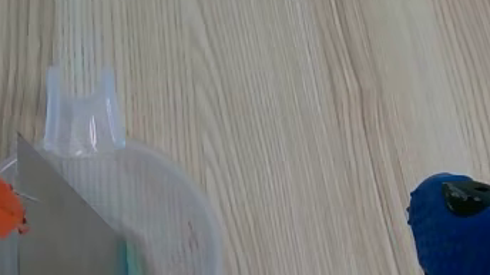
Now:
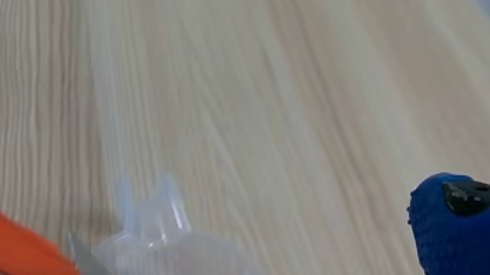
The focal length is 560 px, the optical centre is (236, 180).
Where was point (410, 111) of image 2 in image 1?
out of view
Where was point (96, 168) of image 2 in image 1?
[47, 40]
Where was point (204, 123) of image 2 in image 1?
out of view
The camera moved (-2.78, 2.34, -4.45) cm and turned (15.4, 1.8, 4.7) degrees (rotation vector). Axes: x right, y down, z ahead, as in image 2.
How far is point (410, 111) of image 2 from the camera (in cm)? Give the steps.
In image 1: out of view, so can't triangulate
Estimated depth: about 46.2 cm
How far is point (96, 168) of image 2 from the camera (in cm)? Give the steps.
In image 1: (47, 40)
Lens distortion: small
Without the rotation = (47, 40) rotated by (-15.4, -1.8, -4.7) degrees = (28, 209)
Disparity in x = 28 - 96 = -68 px
Pixels from centre = 28 - 236 = -208 px
Depth = (focal length * move right - pixels from centre * move ahead) / disparity = (560 * (-2.78) - (-208) * (-4.45)) / (-68) = (-1556.8 - 925.6) / (-68) = -2482.4 / (-68) = 36.5 cm
